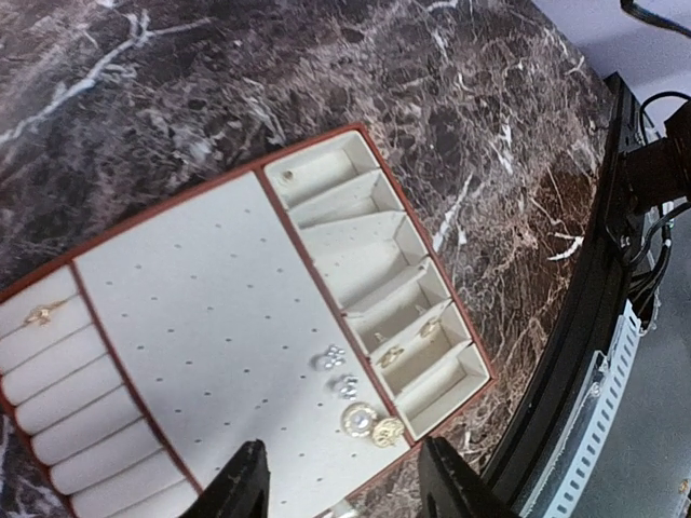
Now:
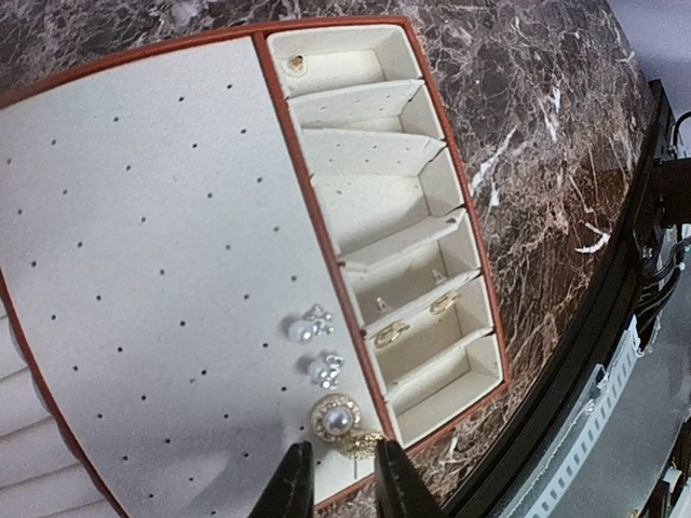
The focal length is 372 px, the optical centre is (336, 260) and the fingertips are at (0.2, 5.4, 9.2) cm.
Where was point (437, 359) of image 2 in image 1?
[432, 370]
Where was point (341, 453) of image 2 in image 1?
[369, 445]
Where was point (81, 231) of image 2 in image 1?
[170, 321]
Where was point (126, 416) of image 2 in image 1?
[216, 438]
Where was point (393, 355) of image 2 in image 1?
[397, 371]
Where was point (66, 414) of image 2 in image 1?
[174, 443]
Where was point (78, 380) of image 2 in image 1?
[181, 418]
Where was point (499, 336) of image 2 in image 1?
[478, 344]
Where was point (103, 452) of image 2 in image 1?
[201, 466]
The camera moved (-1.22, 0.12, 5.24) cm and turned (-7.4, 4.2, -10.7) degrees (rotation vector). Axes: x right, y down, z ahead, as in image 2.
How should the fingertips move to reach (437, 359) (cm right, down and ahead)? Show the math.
Same point in image 1: (432, 370)
Lens distortion: small
Corrected for the turn = (432, 370) rotated by (7.4, -4.2, 10.7) degrees = (384, 331)
Parallax in x = 384 - 437 = -53 px
Pixels from centre = 384 - 336 = 48 px
Depth = (focal length * move right - pixels from centre * move ahead) / parallax = (372 * (-1.22) - 48 * 5.24) / (-53) = (-453.84 - 251.52) / (-53) = -705.36 / (-53) = 13.3 cm
Right of the camera: about 3.8 cm
Down from the camera: about 3.7 cm
From the fingertips = (right, down, depth) - fingertips = (3.8, 3.7, 13.3) - (0.2, 5.4, 9.2) = (3.6, -1.7, 4.1) cm
Is that point where the fingertips would close? no
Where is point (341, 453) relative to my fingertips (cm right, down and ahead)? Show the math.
Same point in image 1: (369, 445)
Lens distortion: large, but it mostly cancels out here
Corrected for the turn = (369, 445) rotated by (7.4, -4.2, 10.7) degrees = (312, 389)
Parallax in y = 389 - 453 = -64 px
Pixels from centre = 389 - 260 = 129 px
Depth = (focal length * move down - pixels from centre * move ahead) / parallax = (372 * 0.12 - 129 * 5.24) / (-64) = (44.64 - 675.96) / (-64) = -631.32 / (-64) = 9.9 cm
Right of the camera: about 0.1 cm
Down from the camera: about 5.6 cm
From the fingertips = (right, down, depth) - fingertips = (0.1, 5.6, 9.9) - (0.2, 5.4, 9.2) = (-0.1, 0.2, 0.7) cm
Is that point where the fingertips would close? yes
